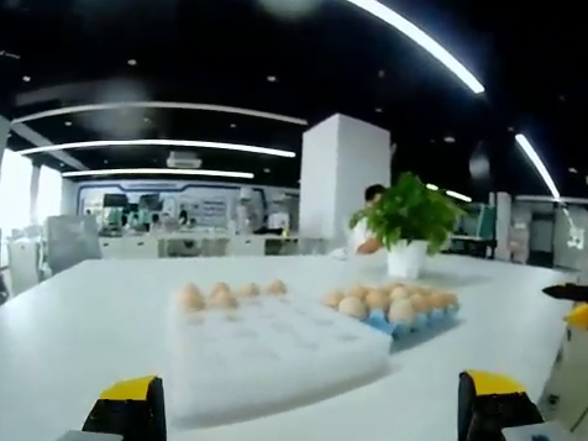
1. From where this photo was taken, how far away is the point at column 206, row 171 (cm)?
Approx. 575.0 centimeters
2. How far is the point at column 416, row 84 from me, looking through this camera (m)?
Approx. 2.802 meters
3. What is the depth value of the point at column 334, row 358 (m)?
Approx. 0.240 meters
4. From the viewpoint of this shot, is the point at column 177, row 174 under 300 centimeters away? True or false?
False
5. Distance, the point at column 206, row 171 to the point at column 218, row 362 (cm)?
Approx. 600.0 centimeters
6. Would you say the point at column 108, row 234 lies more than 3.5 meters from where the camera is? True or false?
False
